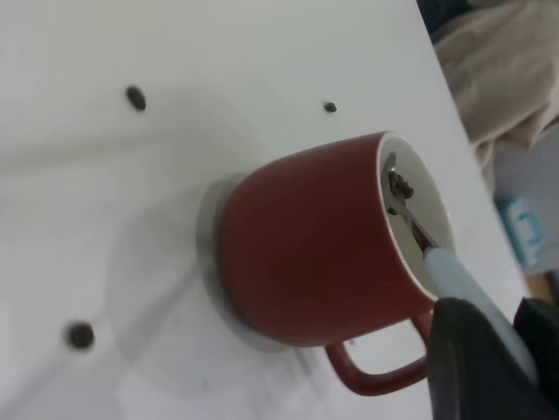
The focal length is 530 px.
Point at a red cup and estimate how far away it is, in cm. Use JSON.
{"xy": [323, 270], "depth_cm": 21.2}
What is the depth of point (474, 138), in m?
0.897
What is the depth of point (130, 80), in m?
0.237
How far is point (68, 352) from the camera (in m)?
0.176
